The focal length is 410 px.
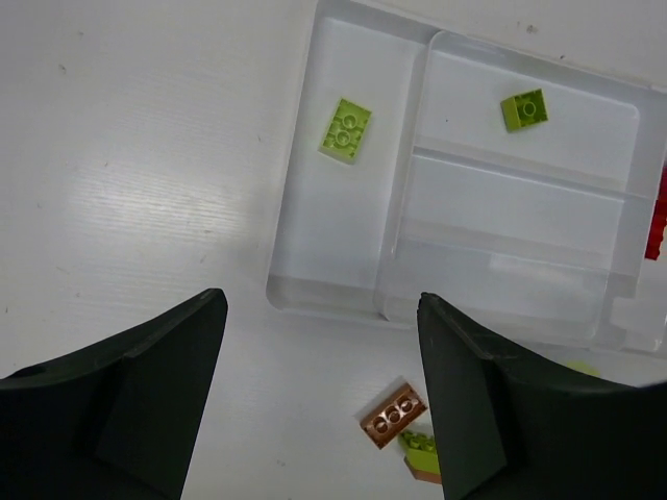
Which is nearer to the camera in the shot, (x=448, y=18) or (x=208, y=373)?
(x=208, y=373)

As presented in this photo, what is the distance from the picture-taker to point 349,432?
0.408 metres

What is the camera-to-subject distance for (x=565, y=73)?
41.0 centimetres

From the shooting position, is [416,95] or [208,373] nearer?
[208,373]

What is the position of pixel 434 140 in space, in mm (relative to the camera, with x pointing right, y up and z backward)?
(97, 110, -396)

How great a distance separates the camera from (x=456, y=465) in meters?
0.098

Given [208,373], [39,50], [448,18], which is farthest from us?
[448,18]

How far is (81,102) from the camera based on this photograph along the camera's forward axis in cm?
34.2

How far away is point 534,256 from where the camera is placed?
0.426 meters

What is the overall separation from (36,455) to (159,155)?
335 millimetres

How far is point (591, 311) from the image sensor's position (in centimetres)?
44.4

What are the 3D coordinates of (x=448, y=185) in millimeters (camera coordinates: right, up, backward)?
(113, 67, -402)

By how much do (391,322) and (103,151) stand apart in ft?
0.985

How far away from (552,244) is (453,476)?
0.389 m

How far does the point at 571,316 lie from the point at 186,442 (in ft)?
1.455

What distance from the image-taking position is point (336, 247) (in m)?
0.389

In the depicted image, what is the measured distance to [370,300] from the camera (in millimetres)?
399

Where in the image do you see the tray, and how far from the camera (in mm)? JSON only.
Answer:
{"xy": [313, 297], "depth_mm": 389}
